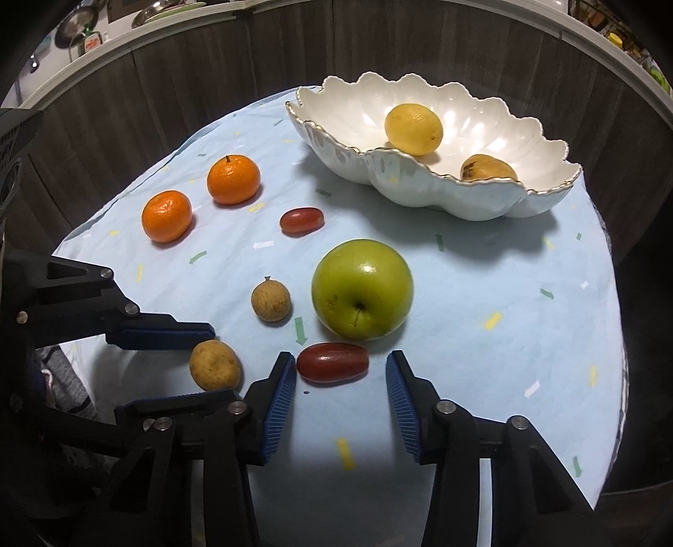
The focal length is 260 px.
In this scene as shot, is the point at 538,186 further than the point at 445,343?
Yes

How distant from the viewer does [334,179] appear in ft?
0.696

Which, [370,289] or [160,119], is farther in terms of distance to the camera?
[160,119]

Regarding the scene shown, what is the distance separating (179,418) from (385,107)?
1.192 ft

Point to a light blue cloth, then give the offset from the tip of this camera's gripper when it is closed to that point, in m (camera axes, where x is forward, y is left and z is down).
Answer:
(504,336), offset (-0.001, -0.095, -0.009)

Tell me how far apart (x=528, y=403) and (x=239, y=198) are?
24.4 centimetres

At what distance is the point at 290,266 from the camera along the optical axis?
159 millimetres

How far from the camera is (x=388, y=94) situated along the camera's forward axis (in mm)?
265

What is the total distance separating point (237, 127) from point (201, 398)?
13.84 inches

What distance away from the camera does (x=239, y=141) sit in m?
0.268

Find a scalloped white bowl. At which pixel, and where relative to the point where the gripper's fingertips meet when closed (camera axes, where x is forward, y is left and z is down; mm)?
(462, 197), offset (1, -69, -89)

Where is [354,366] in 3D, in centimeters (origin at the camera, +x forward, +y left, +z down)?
(11.3, -0.6, 3.4)

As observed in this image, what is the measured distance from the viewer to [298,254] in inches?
6.46

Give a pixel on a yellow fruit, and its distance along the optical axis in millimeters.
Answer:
(414, 129), 189 millimeters

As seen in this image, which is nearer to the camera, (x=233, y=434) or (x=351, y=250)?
(x=233, y=434)

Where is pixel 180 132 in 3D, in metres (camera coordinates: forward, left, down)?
(0.627, 0.533, -0.527)

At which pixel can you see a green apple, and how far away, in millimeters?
(361, 290), 105 millimeters

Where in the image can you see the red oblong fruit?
(332, 362)

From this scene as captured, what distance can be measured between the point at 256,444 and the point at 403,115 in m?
0.252

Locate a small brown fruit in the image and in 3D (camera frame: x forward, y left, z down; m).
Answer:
(271, 301), at (0.127, 0.034, 0.006)

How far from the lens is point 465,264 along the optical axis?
0.158m

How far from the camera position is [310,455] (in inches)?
3.92

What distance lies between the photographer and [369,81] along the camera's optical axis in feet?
0.832
